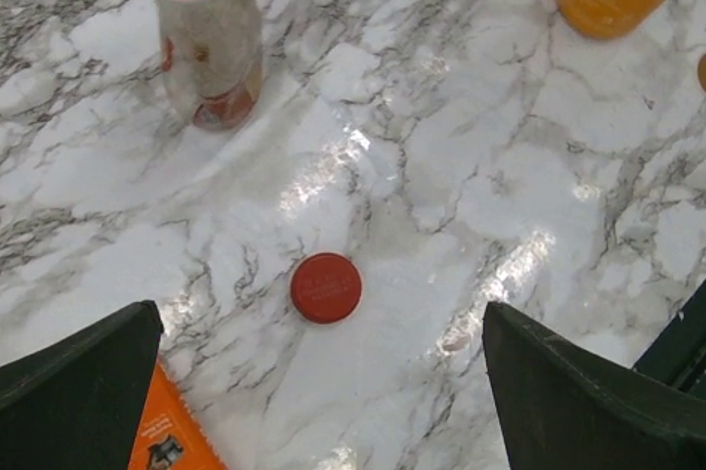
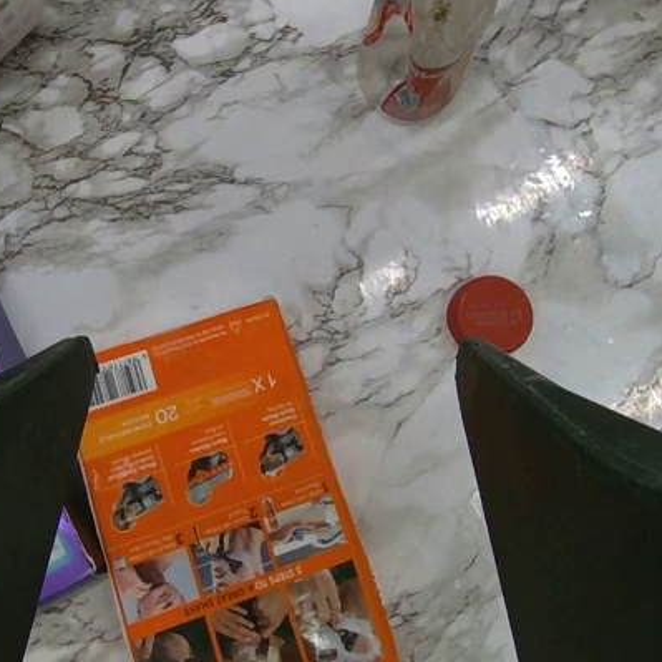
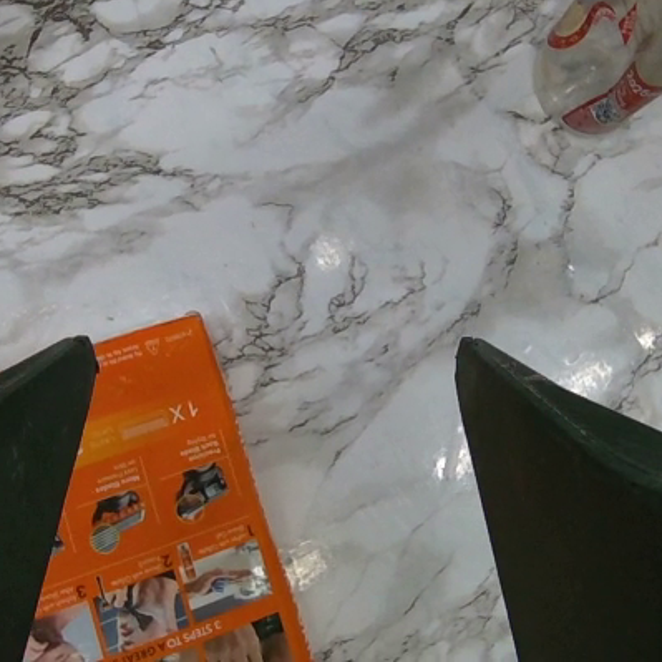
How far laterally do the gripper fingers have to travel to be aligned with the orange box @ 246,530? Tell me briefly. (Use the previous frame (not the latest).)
Something like 0.016 m left.
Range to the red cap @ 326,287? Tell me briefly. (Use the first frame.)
That's 0.329 m.
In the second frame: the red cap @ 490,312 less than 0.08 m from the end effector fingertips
no
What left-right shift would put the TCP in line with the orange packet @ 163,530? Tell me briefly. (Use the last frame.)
0.044 m left to line up with the orange packet @ 163,530.
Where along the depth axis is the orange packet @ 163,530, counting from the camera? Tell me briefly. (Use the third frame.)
0.239 m or so.
